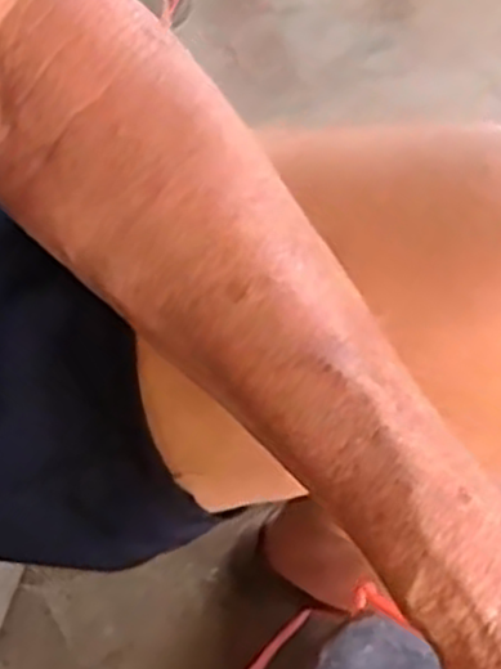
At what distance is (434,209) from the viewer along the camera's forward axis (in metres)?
0.32

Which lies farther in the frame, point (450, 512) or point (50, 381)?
point (50, 381)

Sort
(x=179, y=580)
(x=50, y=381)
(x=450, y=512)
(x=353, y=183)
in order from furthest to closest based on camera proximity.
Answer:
1. (x=179, y=580)
2. (x=50, y=381)
3. (x=353, y=183)
4. (x=450, y=512)

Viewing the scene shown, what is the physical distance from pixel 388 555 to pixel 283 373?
5.6 centimetres

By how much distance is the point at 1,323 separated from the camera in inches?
14.71

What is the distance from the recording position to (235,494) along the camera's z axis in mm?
414

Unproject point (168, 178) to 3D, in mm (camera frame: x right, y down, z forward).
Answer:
(-24, -46, 274)

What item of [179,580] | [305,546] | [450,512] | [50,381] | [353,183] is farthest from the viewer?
[179,580]

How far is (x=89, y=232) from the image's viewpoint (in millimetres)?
288

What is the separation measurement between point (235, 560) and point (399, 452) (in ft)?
1.76

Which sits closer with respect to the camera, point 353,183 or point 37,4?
point 37,4

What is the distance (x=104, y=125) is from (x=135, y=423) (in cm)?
14.2

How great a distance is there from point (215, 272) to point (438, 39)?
0.86 metres

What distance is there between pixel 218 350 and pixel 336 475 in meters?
0.05

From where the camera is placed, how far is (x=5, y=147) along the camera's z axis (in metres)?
0.30

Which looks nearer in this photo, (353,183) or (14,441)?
(353,183)

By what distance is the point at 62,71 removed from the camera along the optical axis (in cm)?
27.9

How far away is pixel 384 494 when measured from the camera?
0.26m

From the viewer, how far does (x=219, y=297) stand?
0.27 metres

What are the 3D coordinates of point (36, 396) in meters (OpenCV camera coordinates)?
(-0.085, 0.025, 0.380)

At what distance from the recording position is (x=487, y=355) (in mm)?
317

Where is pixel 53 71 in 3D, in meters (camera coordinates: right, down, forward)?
(-0.059, -0.079, 0.280)

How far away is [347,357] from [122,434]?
0.14m
